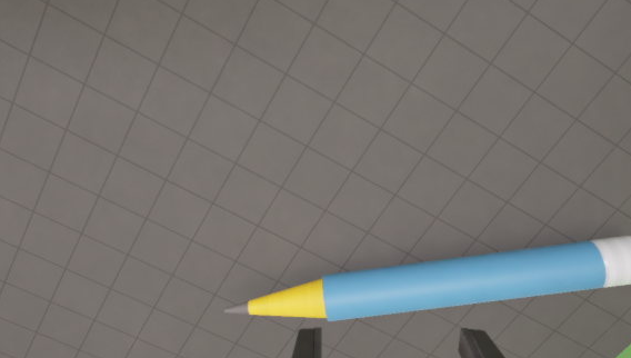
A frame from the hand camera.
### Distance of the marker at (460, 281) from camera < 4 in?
No.

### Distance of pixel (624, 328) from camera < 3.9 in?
No.

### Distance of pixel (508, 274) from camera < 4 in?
No.

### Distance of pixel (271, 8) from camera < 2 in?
No.

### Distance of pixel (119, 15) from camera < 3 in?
No.

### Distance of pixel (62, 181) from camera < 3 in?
No.

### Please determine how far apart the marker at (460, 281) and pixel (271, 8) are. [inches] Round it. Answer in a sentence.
It comes to 4 in.

